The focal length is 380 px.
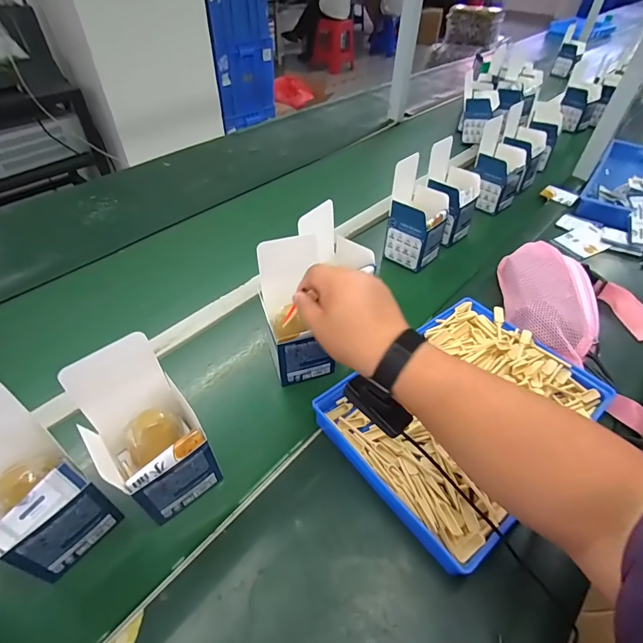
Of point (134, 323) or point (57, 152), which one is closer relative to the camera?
point (134, 323)

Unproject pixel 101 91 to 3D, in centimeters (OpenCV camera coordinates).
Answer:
(-103.9, -108.6, 181.5)

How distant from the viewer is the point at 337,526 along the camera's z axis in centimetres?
42.1

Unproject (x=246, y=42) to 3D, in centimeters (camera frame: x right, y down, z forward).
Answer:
(-42.5, -157.5, 216.9)

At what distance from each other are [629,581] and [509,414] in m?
0.12

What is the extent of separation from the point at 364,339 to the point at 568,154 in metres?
1.43

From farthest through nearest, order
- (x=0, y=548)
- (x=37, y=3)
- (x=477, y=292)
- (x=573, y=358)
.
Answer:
(x=37, y=3) > (x=477, y=292) > (x=573, y=358) > (x=0, y=548)

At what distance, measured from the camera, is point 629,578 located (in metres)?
0.25

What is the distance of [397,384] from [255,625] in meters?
0.26

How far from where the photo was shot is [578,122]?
1248 millimetres

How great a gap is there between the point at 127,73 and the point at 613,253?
2136 mm

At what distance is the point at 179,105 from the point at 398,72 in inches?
57.43

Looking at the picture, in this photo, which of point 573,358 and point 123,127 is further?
point 123,127

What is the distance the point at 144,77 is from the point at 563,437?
2.35 meters

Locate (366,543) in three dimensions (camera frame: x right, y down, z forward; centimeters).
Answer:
(4.8, 23.6, 40.9)

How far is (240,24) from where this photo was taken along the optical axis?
2.09m

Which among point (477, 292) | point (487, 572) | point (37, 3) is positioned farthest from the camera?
point (37, 3)

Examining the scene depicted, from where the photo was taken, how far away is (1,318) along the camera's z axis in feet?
2.00

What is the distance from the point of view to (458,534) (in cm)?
38.0

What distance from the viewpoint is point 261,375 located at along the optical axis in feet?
1.86

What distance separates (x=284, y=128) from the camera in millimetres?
1257

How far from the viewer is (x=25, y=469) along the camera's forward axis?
36.3 centimetres

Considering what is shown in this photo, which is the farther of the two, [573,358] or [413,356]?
[573,358]
